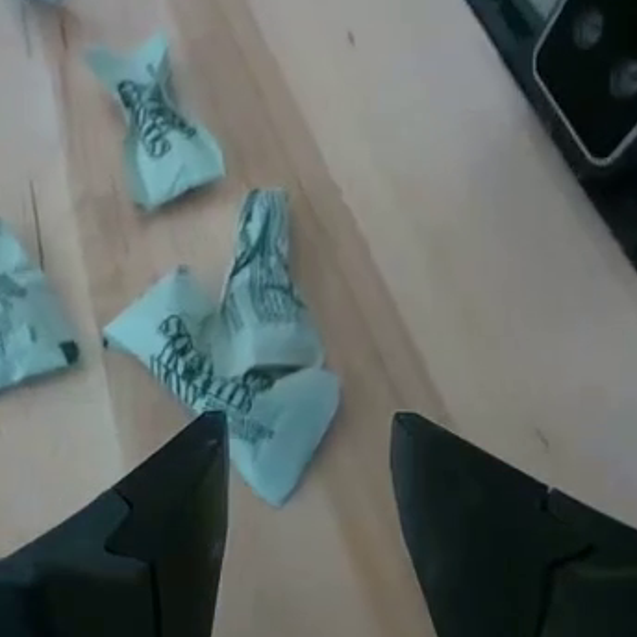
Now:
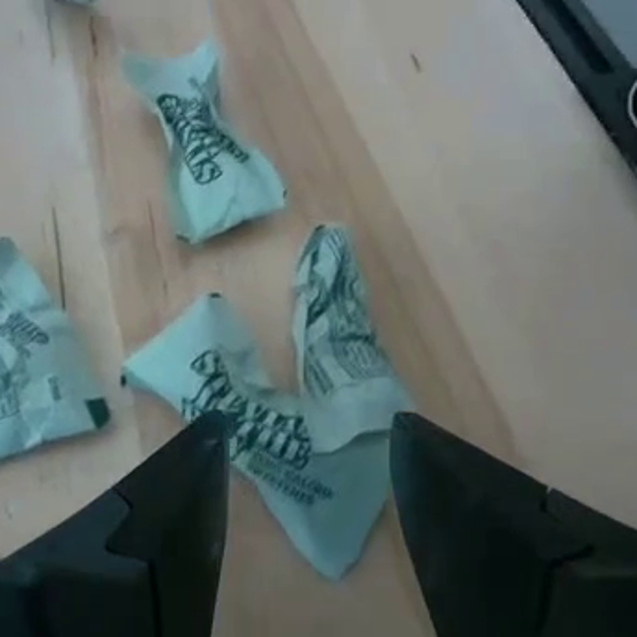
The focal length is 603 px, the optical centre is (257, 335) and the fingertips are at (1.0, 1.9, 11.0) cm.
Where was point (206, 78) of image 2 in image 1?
[159, 64]
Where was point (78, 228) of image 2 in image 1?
[52, 199]
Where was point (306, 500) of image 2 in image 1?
[250, 439]
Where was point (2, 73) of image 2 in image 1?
out of view
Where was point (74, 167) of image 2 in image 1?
[48, 148]
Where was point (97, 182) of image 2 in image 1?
[67, 159]
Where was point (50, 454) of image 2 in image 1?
[32, 387]
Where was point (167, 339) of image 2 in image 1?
[142, 309]
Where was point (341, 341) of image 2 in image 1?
[259, 289]
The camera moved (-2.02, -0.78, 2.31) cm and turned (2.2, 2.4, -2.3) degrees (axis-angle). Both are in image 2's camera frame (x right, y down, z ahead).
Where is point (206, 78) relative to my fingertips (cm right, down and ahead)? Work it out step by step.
Match in image 1: (159, 64)
Lens distortion: small
Without the rotation = (159, 64) rotated by (-2.2, -2.4, 2.3) degrees = (145, 85)
Disparity in x = 145 - 206 = -61 px
Pixels from centre = 145 - 257 = -112 px
Depth = (focal length * move right - pixels from centre * move ahead) / disparity = (603 * (-2.02) - (-112) * 2.31) / (-61) = (-1218.06 - (-258.72)) / (-61) = -959.34 / (-61) = 15.7 cm
Right of the camera = (x - centre x) * depth / focal length = (206 - 257) * 15.7 / 603 = -1.3 cm
Down from the camera = (y - centre y) * depth / focal length = (78 - 335) * 15.7 / 603 = -6.7 cm
From the fingertips = (right, down, depth) - fingertips = (-1.3, -6.7, 15.7) - (1.0, 1.9, 11.0) = (-2.3, -8.6, 4.7) cm
If I closed now, would that point be between the fingertips? no
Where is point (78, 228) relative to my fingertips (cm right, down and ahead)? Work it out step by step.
Match in image 1: (52, 199)
Lens distortion: small
Without the rotation = (52, 199) rotated by (-2.2, -2.4, 2.3) degrees = (30, 213)
Disparity in x = 30 - 78 = -48 px
Pixels from centre = 30 - 257 = -227 px
Depth = (focal length * move right - pixels from centre * move ahead) / disparity = (603 * (-2.02) - (-227) * 2.31) / (-48) = (-1218.06 - (-524.37)) / (-48) = -693.69 / (-48) = 14.5 cm
Right of the camera = (x - centre x) * depth / focal length = (78 - 257) * 14.5 / 603 = -4.3 cm
Down from the camera = (y - centre y) * depth / focal length = (228 - 335) * 14.5 / 603 = -2.6 cm
From the fingertips = (right, down, depth) - fingertips = (-4.3, -2.6, 14.5) - (1.0, 1.9, 11.0) = (-5.3, -4.5, 3.5) cm
If I closed now, would that point be between the fingertips? no
